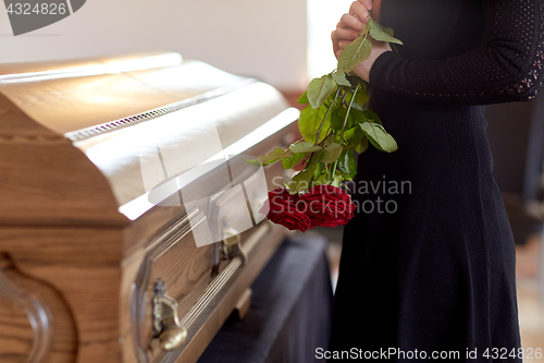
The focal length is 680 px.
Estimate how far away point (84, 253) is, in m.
0.944
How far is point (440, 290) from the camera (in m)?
1.240
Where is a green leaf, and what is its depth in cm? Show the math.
Pixel: (354, 53)
Endpoints: (338, 72), (367, 38)
Span in pixels = √((367 − 338)² + (72 − 38)²) = 45 px
True span ≈ 7.3 cm
Depth = focal length × true span ÷ span in pixels = 680 × 7.3 ÷ 45 = 110.3 cm
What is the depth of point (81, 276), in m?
0.952
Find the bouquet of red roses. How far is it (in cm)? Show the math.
Pixel: (329, 142)
Endpoints: (296, 229), (374, 22)
Span in pixels = √((374 − 296)² + (229 − 22)²) = 221 px
True span ≈ 37.0 cm
Depth = focal length × true span ÷ span in pixels = 680 × 37.0 ÷ 221 = 113.8 cm
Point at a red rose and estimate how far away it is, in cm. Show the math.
Pixel: (328, 206)
Endpoints: (300, 198), (354, 213)
Span in pixels = √((354 − 300)² + (213 − 198)²) = 56 px
True span ≈ 8.4 cm
Depth = focal length × true span ÷ span in pixels = 680 × 8.4 ÷ 56 = 102.0 cm
